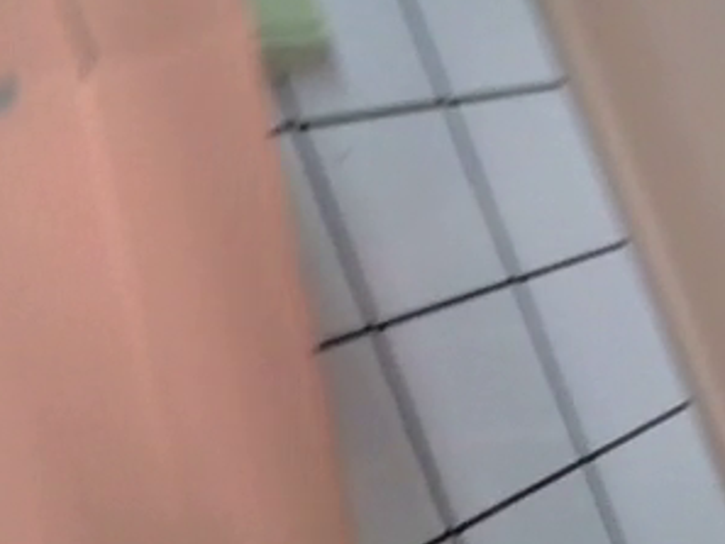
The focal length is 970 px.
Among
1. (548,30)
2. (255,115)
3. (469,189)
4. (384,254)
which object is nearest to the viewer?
(255,115)

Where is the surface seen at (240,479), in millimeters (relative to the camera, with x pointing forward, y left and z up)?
(165, 21, -36)

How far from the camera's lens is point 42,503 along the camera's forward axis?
0.194 meters

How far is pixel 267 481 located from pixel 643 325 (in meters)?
0.429

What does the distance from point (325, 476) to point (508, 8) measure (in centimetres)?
46.2

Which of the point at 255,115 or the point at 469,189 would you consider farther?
the point at 469,189

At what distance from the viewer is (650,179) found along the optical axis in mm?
590

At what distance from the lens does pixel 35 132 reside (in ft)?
0.592

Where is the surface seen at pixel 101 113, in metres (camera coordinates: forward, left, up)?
(0.171, 0.046, 0.027)

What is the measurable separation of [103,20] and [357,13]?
0.345m

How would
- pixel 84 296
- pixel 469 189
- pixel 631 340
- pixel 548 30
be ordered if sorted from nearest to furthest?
pixel 84 296, pixel 469 189, pixel 631 340, pixel 548 30

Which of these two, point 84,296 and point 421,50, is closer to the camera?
point 84,296

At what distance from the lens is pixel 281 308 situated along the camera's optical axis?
0.155m

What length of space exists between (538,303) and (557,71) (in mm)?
151

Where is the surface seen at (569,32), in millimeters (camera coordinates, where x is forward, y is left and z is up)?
(598, -124, 142)

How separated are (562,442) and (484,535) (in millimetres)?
75

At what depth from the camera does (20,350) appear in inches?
7.52

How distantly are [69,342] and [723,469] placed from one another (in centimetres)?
46.9

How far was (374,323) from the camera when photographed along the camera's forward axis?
44.3 centimetres

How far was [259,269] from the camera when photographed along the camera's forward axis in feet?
0.514

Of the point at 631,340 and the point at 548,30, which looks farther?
the point at 548,30

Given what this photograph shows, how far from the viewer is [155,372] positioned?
174 mm

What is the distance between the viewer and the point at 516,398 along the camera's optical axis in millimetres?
478
